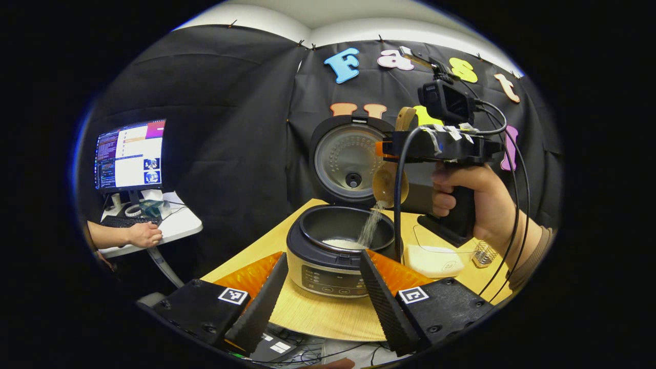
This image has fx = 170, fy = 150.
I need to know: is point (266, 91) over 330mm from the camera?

yes

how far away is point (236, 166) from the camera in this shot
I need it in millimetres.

roughly 779mm

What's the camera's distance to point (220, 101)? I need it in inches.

roughly 23in

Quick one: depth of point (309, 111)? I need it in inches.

roughly 34in

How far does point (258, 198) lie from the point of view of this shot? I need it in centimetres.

roughly 90cm

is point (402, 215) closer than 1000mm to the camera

yes

